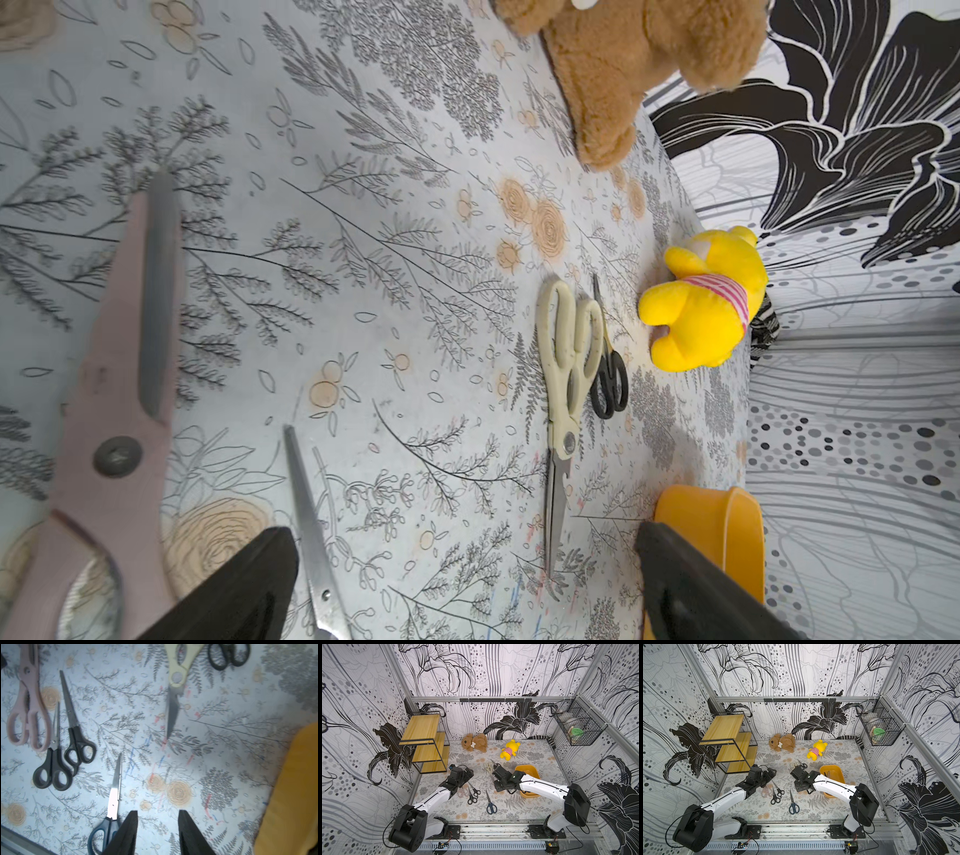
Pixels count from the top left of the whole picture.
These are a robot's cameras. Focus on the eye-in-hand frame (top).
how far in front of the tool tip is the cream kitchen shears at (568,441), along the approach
~0.147 m
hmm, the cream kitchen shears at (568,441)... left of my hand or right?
right
